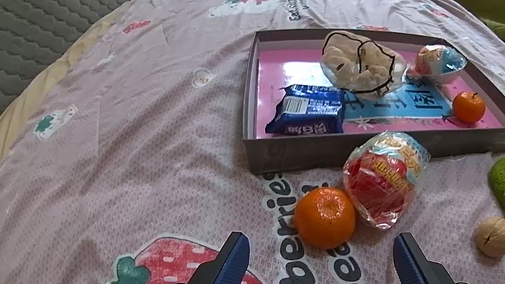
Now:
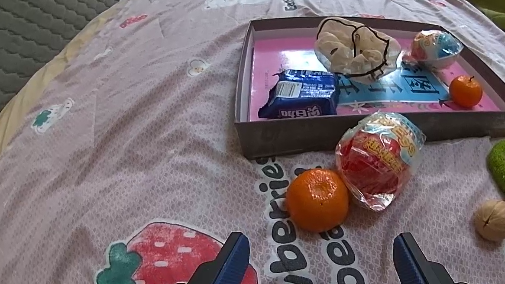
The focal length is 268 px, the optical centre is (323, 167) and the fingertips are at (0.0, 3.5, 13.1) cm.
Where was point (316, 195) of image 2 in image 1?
[324, 214]
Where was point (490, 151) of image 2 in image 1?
[492, 168]
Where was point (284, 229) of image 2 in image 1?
[292, 246]
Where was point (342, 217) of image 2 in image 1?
[349, 235]
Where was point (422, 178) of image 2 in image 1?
[425, 196]
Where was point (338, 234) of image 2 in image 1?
[345, 251]
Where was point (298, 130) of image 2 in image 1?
[304, 147]
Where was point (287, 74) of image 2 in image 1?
[293, 89]
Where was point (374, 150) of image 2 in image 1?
[381, 171]
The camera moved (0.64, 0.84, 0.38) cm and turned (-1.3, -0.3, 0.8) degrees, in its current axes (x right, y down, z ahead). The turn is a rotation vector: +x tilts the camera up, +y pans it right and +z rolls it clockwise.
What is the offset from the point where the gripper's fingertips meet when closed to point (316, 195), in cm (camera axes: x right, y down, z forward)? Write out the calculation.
Same point in image 1: (324, 214)
Lens distortion: small
Without the rotation = (324, 214) rotated by (1.3, 0.3, -0.8) degrees = (326, 208)
Parallax in y = 208 - 195 = 13 px
Pixels from centre = 208 - 167 = 41 px
Depth = (focal length × move down - pixels from centre × move ahead) / parallax = (268 × 0.84 - 41 × 0.38) / 13 = (225.12 - 15.58) / 13 = 209.54 / 13 = 16.1 cm
Right of the camera = (x - centre x) × depth / focal length = (316 - 323) × 16.1 / 268 = -0.4 cm
Down from the camera = (y - centre y) × depth / focal length = (195 - 167) × 16.1 / 268 = 1.7 cm
From the fingertips = (right, down, depth) - fingertips = (-0.4, 1.7, 16.1) - (0.0, 3.5, 13.1) = (-0.4, -1.8, 3.0) cm
Would the fingertips close on that exact spot? no
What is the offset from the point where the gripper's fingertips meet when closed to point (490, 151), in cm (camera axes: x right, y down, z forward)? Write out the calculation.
Same point in image 1: (492, 168)
Lens distortion: too large to triangulate
Depth ≈ 21.2 cm
Right of the camera ≈ 15.4 cm
Down from the camera ≈ -1.4 cm
From the fingertips = (right, down, depth) - fingertips = (15.4, -1.4, 21.2) - (0.0, 3.5, 13.1) = (15.4, -4.9, 8.1) cm
Would the fingertips close on that exact spot? no
